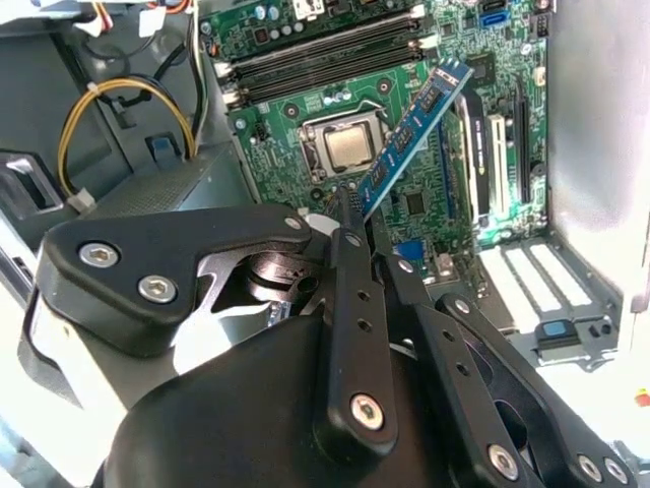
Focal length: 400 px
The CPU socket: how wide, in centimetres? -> ~5.0 cm
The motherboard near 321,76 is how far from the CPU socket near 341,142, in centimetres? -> ~5.3 cm
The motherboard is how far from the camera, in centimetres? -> ~30.6 cm
